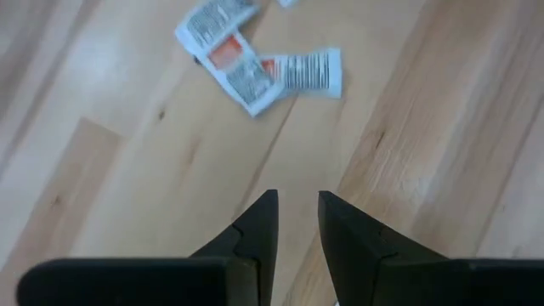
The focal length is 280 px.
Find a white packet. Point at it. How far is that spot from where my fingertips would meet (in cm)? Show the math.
Where the fingertips would meet: pixel (299, 200), depth ≈ 10.9 cm
White packet: pixel (308, 72), depth ≈ 16.4 cm
Forward = object depth - fingertip depth = 16.4 - 10.9 = 5.5 cm
Right of the fingertips ≈ 1.1 cm
Down from the fingertips ≈ -6.6 cm
Distance = √(forward² + right² + down²) = √(5.5² + 1.1² + (-6.6)²) = 8.7 cm
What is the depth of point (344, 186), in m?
0.16
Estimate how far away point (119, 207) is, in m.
0.18
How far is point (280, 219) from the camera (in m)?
0.16
